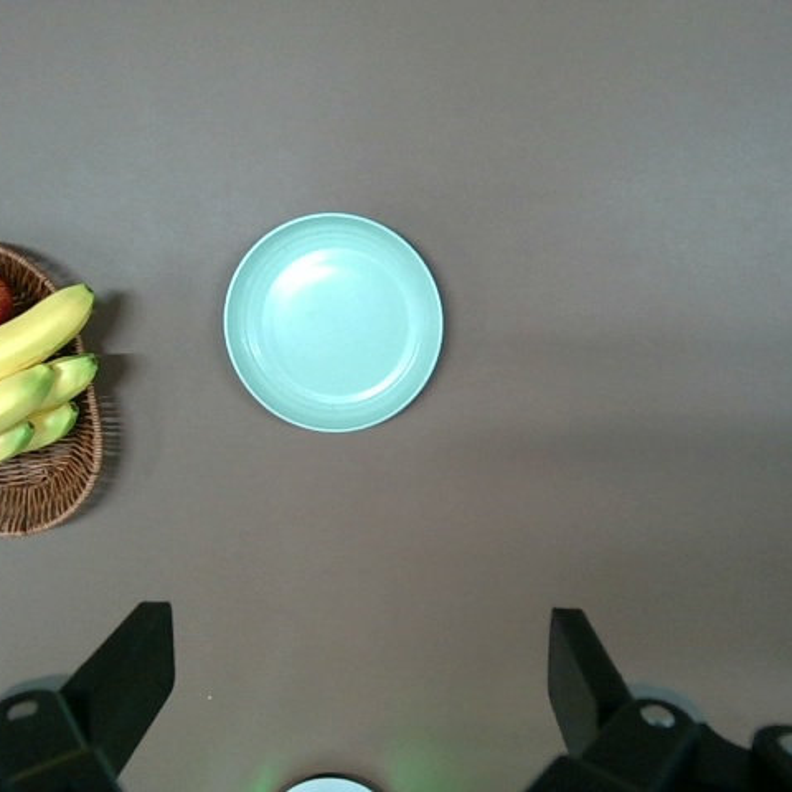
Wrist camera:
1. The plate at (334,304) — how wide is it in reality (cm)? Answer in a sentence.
From the image, the width of the plate at (334,304) is estimated at 19.9 cm.
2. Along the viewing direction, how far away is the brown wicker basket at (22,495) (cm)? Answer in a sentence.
The brown wicker basket at (22,495) appears at a camera distance of 62.7 cm.
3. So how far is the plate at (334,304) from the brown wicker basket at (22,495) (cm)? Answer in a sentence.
The real-world distance between the plate at (334,304) and the brown wicker basket at (22,495) is approximately 36.3 cm.
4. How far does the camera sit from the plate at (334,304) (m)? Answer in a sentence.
The plate at (334,304) has a depth from the camera of 0.597 m.
